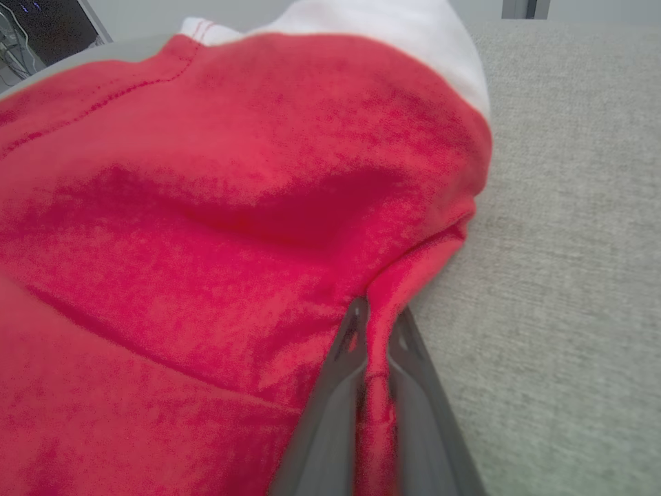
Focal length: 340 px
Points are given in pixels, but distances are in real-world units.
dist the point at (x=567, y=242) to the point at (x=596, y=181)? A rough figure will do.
0.03 m.

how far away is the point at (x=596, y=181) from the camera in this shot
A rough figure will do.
0.11 m.

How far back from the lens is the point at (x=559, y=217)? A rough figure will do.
0.10 m.

